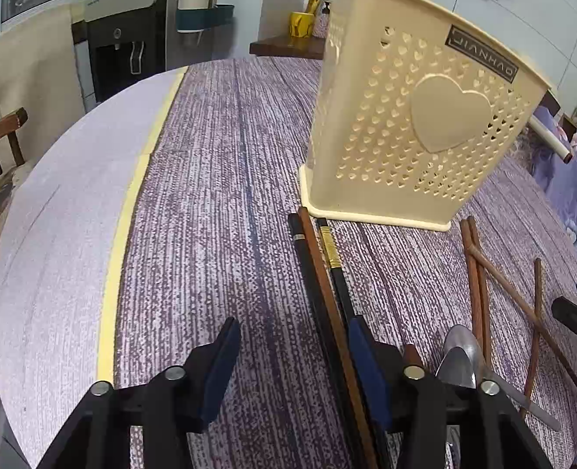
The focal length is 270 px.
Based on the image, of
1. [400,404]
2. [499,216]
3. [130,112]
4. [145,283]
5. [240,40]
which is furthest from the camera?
[240,40]

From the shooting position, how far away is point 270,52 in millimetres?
636

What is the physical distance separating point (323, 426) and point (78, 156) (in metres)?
0.310

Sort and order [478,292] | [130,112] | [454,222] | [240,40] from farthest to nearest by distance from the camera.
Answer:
[240,40] > [130,112] > [454,222] > [478,292]

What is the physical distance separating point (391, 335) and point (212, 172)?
0.573ft

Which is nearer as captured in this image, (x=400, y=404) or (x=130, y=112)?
(x=400, y=404)

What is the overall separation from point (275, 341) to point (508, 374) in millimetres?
168

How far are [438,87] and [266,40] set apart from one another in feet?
2.594

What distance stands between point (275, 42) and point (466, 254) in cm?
77.7

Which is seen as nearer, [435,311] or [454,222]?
[435,311]

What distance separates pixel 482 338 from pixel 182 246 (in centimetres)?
20.6

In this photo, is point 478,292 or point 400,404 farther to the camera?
point 478,292

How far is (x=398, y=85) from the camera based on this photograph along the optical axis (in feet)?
0.361

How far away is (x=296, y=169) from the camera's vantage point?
0.725ft

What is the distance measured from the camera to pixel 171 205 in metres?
0.176

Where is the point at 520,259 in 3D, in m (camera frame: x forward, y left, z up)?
(0.199, -0.240, -0.020)

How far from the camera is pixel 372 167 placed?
6.16 inches

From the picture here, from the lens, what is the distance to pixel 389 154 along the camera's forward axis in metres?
0.148

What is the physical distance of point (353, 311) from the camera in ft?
0.463

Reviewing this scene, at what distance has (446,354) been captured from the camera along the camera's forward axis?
113 mm

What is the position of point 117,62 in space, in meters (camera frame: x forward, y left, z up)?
(0.553, 0.513, 0.527)

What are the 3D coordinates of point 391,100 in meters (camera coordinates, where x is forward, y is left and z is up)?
(0.117, -0.051, 0.069)

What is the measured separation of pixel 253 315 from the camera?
135 millimetres
